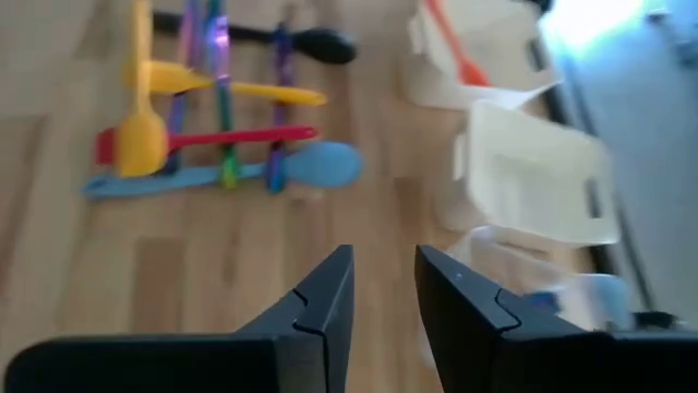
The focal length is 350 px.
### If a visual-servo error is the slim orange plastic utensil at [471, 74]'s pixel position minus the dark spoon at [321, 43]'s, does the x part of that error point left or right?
right

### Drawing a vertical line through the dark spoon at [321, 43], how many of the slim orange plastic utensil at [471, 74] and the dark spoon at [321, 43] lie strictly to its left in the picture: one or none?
none

